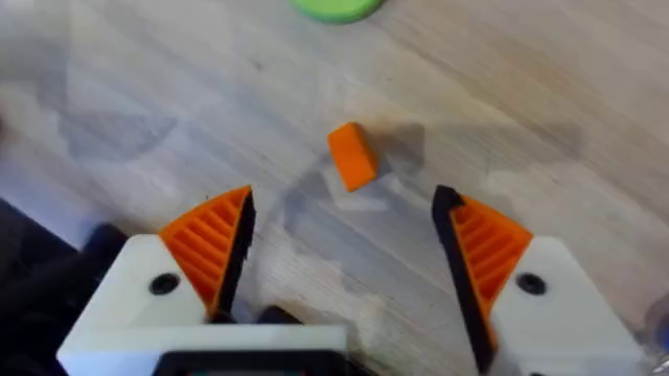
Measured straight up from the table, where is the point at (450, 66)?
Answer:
0.000m
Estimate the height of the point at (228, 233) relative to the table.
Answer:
0.173m
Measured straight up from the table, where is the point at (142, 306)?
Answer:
0.218m
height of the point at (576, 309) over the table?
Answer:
0.204m
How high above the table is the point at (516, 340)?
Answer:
0.215m
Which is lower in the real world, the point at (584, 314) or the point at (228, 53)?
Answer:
the point at (228, 53)
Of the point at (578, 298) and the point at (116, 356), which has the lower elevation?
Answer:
the point at (578, 298)
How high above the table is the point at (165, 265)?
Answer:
0.201m
